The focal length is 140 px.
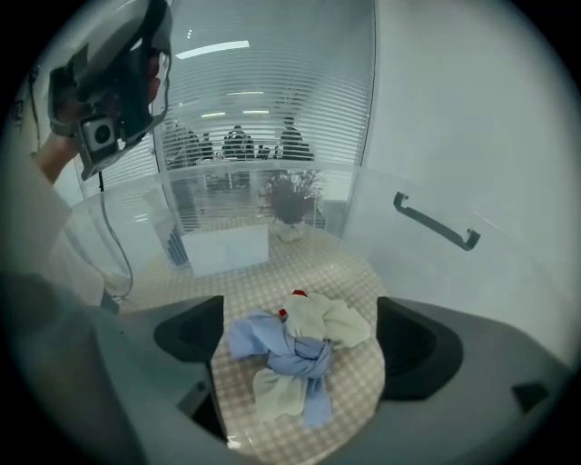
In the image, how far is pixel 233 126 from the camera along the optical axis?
46.8 cm

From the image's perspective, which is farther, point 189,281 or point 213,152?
point 213,152

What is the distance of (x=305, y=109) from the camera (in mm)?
468

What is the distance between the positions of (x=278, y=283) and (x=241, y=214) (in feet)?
0.652

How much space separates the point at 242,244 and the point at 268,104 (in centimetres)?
56.8

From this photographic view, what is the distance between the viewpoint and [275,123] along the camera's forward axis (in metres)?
0.492

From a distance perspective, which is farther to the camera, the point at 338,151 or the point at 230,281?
the point at 338,151

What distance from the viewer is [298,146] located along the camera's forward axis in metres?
0.558

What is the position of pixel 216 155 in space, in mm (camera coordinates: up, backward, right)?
(322, -500, -326)

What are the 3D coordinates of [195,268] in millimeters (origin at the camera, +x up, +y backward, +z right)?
(-99, -312, -257)

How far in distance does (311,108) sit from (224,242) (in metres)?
0.623

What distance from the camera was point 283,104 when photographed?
17.79 inches

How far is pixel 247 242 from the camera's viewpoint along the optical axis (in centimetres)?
34.6

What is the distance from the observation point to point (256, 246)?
1.176 ft

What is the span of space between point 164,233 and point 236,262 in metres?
0.218

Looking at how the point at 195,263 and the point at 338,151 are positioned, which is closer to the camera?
the point at 195,263

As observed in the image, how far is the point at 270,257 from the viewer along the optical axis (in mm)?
392
